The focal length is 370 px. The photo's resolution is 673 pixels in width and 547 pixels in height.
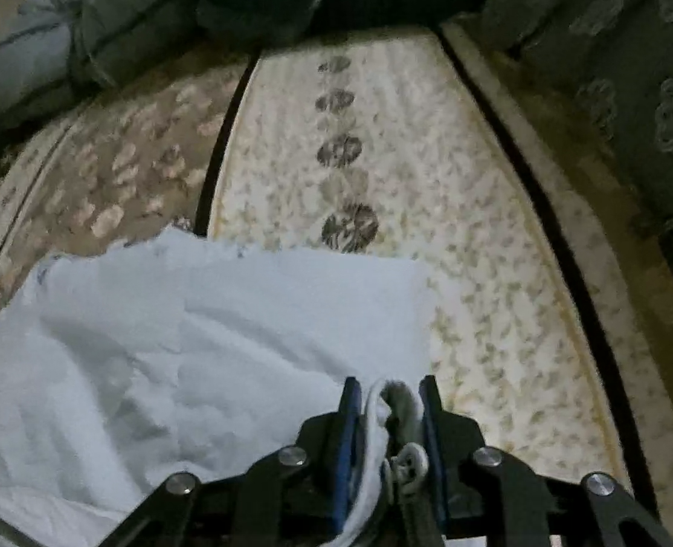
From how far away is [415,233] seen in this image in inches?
11.46

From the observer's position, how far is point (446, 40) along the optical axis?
0.48 m

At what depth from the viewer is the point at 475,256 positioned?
0.882 feet

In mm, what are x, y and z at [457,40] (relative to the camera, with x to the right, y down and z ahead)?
(173, -364, 472)

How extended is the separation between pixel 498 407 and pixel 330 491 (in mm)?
177

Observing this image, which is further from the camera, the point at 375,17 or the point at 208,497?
the point at 375,17

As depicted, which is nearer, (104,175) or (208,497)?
(208,497)

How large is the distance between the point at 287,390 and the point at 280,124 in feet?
1.16

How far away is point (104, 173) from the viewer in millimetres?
424

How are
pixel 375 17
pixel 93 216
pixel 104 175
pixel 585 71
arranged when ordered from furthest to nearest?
pixel 375 17 > pixel 104 175 > pixel 93 216 > pixel 585 71

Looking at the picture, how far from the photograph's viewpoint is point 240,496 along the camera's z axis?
2.49 inches

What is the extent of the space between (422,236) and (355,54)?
370 mm

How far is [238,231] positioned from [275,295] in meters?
0.17

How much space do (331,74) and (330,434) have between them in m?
0.49

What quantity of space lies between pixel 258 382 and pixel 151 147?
41.4cm

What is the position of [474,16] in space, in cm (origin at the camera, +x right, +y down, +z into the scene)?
(21.7, -44.6, 49.4)

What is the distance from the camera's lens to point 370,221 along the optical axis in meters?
0.31

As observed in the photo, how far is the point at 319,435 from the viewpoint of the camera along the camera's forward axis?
0.290 feet

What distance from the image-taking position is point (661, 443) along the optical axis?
155 mm

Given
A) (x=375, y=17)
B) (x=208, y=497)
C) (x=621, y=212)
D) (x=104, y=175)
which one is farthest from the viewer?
(x=375, y=17)

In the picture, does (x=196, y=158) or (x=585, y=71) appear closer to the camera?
(x=585, y=71)

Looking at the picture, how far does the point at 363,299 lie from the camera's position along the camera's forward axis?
178 mm

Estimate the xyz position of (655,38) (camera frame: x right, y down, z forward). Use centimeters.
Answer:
(27.5, -22.2, 19.0)
